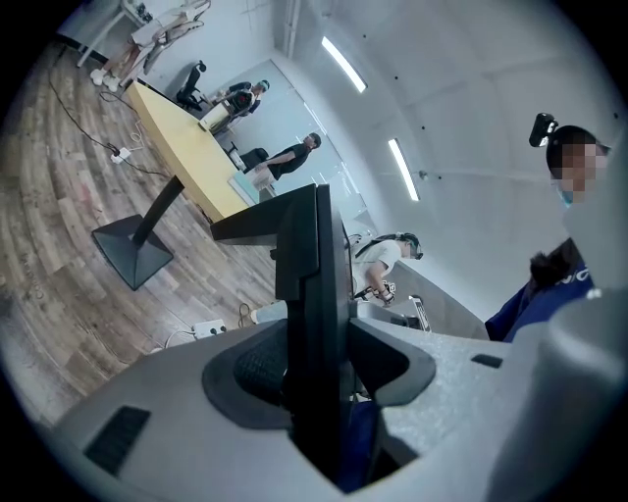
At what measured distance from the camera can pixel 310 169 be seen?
10.103 ft

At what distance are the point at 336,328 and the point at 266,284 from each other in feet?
6.358

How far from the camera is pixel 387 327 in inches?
3.32

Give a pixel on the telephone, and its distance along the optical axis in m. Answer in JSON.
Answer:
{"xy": [317, 285], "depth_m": 0.094}

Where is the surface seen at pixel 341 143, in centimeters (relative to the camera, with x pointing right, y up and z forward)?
(60.3, 241.5, 296.7)

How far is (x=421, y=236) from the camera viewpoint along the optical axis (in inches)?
130.74

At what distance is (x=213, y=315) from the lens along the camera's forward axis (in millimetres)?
886

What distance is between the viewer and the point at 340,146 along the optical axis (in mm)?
2990

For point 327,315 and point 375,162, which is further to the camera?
point 375,162

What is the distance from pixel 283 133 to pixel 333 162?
1273 mm

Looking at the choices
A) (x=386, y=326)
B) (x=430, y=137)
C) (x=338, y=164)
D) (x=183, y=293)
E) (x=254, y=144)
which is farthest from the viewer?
(x=338, y=164)

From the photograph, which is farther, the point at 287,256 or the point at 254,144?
the point at 254,144

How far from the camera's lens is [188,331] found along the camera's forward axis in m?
0.624

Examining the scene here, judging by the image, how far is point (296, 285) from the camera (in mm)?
96

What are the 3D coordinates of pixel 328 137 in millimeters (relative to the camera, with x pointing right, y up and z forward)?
(282, 2497, 2877)

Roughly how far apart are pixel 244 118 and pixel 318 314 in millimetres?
3915

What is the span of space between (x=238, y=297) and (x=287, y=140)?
3148mm

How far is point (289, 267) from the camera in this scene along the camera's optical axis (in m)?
0.100
